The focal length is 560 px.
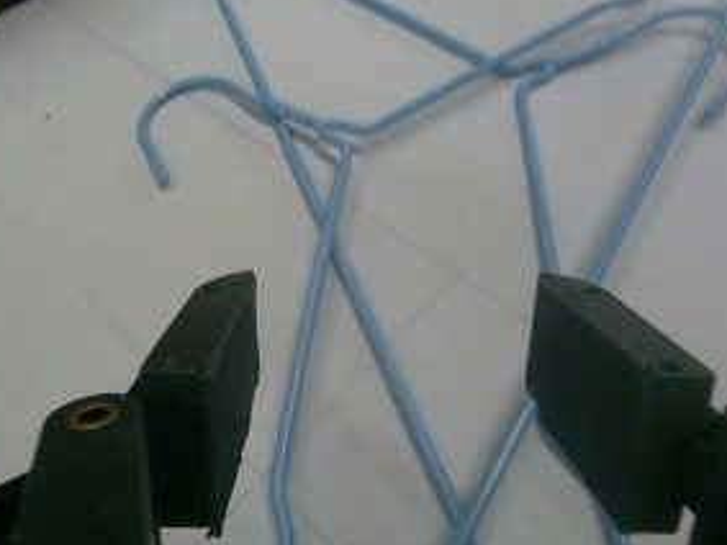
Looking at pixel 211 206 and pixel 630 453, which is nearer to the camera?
pixel 630 453

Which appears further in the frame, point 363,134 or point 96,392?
point 363,134

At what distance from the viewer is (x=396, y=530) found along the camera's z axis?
15.1 centimetres

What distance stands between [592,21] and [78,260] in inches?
9.81

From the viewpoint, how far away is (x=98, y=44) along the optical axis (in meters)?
0.278

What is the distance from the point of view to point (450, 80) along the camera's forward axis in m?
0.248

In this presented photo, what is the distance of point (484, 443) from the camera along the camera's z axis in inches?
6.42

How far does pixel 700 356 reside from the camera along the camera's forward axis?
0.174 meters

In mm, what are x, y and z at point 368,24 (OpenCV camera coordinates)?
(2, -121, 275)

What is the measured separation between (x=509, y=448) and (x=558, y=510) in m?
0.020

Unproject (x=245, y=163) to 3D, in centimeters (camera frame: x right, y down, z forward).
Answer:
(-4.9, -4.5, 23.0)

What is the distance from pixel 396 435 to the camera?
0.165m

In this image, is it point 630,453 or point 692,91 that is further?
point 692,91

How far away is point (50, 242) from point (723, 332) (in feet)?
0.786

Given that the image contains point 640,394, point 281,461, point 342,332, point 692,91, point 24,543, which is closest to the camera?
point 24,543

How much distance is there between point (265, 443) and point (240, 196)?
0.100 metres

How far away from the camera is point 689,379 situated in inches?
2.74

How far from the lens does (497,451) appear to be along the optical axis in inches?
6.37

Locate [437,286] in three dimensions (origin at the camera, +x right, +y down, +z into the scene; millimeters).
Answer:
(25, 5, 193)

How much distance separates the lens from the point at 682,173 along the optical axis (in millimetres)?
215

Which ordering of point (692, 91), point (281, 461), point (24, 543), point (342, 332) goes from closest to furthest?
point (24, 543), point (281, 461), point (342, 332), point (692, 91)

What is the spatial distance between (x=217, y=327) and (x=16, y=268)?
0.169 meters
